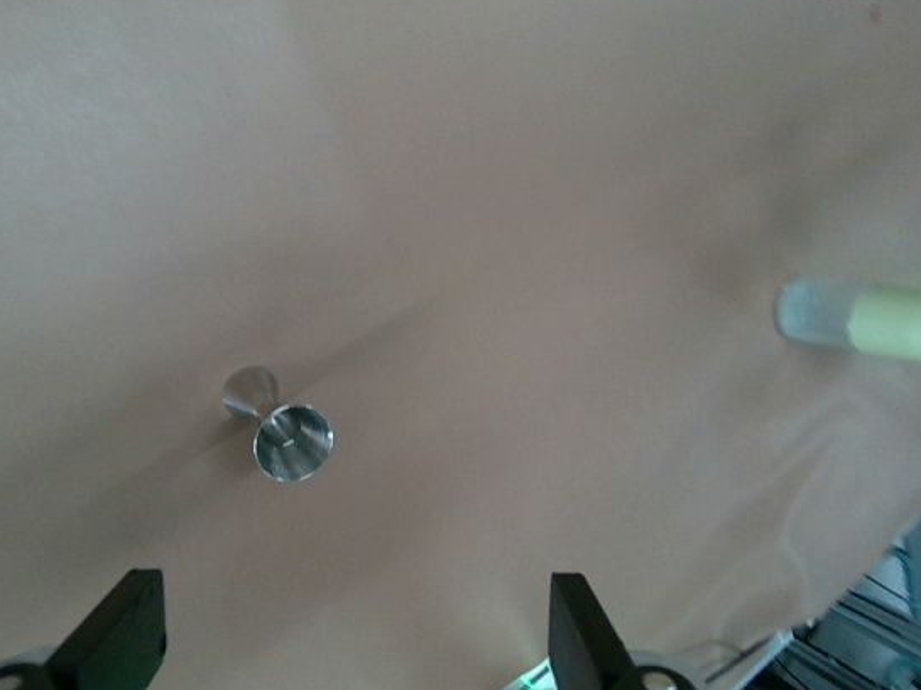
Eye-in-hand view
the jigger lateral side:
left
